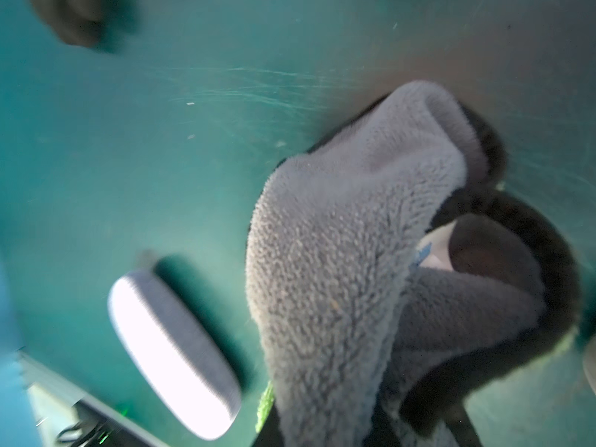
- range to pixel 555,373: 5 in.
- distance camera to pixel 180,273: 10 in.
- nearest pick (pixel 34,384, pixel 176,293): Pixel 176,293.
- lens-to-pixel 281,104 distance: 6 in.
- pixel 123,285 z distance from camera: 10 in.
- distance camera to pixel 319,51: 6 in.
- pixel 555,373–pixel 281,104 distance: 8 in.
